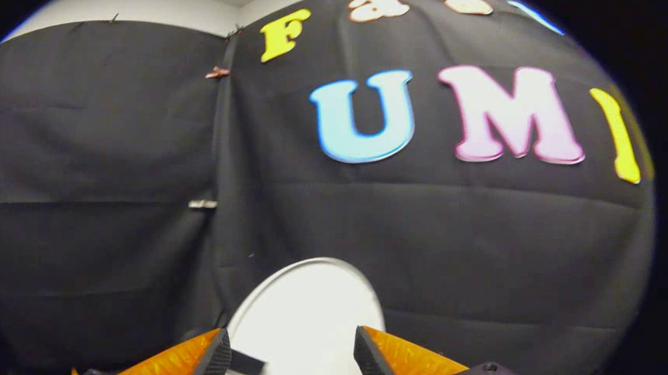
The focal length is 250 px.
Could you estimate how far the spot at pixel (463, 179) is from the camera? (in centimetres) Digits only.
62.6
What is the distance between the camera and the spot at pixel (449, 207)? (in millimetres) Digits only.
635
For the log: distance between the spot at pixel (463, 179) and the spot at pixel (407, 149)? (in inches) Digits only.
7.5
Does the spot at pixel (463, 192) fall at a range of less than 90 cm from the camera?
yes
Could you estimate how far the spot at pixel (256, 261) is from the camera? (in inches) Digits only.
39.5
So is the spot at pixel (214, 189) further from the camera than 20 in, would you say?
yes
